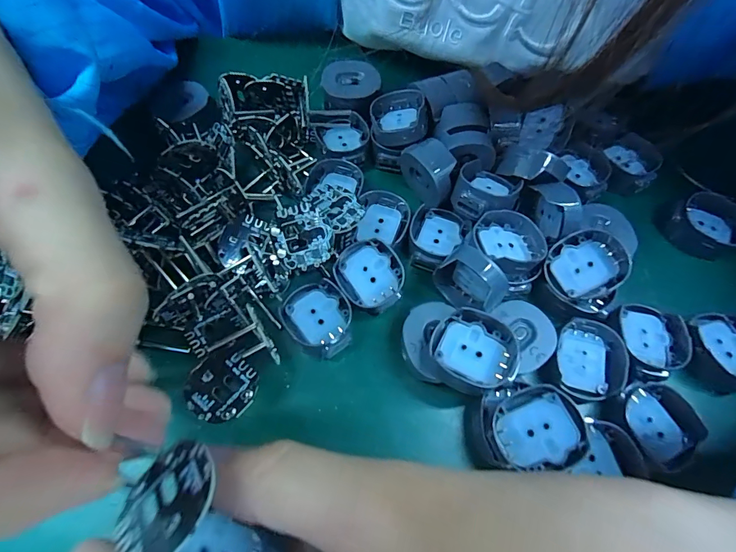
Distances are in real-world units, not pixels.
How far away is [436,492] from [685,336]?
5.18 inches

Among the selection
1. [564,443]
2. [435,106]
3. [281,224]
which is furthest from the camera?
[435,106]

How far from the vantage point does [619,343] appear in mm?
144

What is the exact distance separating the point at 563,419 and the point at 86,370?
12.6cm

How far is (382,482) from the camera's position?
7.2cm

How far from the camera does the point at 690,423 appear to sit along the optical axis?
13.5 cm

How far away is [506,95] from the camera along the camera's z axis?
182mm

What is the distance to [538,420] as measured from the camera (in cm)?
12.5

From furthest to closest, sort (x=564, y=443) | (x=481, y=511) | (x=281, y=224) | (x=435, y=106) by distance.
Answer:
(x=435, y=106), (x=281, y=224), (x=564, y=443), (x=481, y=511)

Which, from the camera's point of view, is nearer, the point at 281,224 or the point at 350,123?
the point at 281,224

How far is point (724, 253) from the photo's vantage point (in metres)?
0.173

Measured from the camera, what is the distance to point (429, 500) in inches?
2.63

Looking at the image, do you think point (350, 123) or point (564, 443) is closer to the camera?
point (564, 443)

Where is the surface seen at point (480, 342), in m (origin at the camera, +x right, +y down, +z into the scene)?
(0.038, 0.023, 0.134)

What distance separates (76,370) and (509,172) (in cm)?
16.8

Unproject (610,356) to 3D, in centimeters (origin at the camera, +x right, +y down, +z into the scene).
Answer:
(8.9, 2.9, 14.5)

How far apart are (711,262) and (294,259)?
0.180m

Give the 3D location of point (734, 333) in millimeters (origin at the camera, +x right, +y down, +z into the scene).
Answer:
(139, 22, 151)

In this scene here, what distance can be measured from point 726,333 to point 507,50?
14.8 cm

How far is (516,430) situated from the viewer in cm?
12.6

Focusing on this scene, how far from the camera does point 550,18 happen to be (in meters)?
0.159

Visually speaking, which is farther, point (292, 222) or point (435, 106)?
point (435, 106)

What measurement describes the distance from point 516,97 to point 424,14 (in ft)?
0.189
